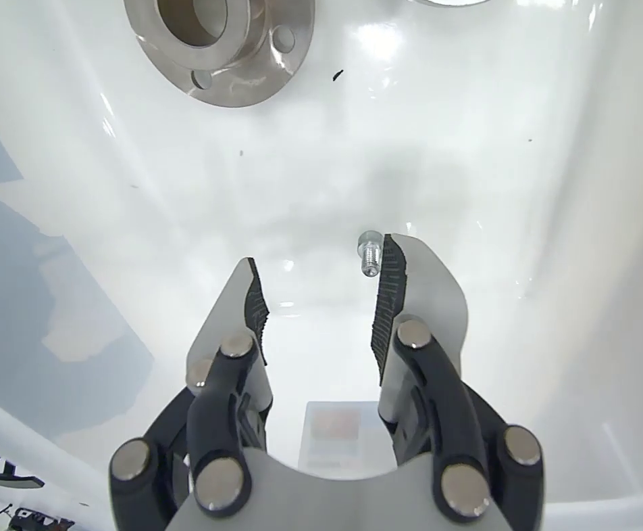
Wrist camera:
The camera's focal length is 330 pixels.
Between the metal flange near <217, 9> and the point at <522, 168>, the nearer to the camera turns out to be the metal flange near <217, 9>.
As the crow flies, the small bolt near <369, 251> to the metal flange near <217, 9> is 10 cm.
Looking at the small bolt near <369, 251> and the point at <336, 328>, the one further back is the point at <336, 328>.
